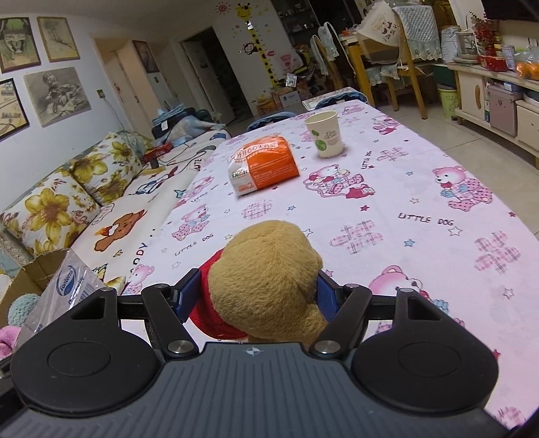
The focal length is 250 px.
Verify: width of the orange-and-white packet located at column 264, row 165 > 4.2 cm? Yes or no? yes
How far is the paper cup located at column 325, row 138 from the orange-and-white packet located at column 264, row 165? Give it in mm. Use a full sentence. Measured in 3D, the distance from the paper cup located at column 325, row 138 to the orange-and-white packet located at column 264, row 165 is 105 mm.
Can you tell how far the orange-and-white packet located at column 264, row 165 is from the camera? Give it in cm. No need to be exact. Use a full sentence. The z-distance from the camera to the orange-and-white packet located at column 264, row 165 is 36 cm.
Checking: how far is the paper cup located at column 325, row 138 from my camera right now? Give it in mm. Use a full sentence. From the lens, the paper cup located at column 325, row 138 is about 364 mm away.
